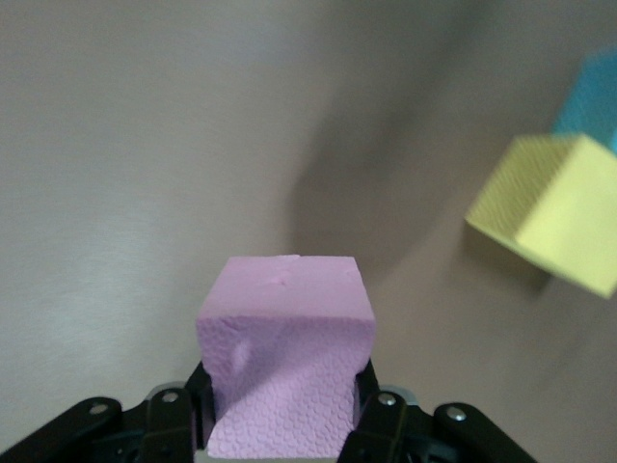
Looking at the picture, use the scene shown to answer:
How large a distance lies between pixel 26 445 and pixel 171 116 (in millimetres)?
167

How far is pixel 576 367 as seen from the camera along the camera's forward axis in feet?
0.900

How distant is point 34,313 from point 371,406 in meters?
0.226

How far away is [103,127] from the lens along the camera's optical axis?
20.8 cm

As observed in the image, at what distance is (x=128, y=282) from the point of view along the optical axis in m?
0.232

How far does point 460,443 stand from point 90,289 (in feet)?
0.732

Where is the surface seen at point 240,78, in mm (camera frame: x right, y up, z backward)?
(-40, 88, -208)

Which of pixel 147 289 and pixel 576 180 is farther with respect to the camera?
pixel 147 289

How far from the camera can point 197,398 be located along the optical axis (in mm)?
121

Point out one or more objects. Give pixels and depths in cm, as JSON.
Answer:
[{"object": "small yellow foam cube", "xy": [549, 206], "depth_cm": 17.9}]

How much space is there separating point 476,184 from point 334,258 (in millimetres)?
119

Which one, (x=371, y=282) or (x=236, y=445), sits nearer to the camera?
(x=236, y=445)

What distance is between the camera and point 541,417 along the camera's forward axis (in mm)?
283

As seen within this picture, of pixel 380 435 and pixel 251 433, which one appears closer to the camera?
pixel 380 435

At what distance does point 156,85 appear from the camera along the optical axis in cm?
20.5

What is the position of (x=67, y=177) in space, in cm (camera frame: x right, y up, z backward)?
(-14.1, 3.4, -21.3)

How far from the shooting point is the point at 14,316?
0.231 m

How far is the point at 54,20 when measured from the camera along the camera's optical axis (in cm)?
19.3
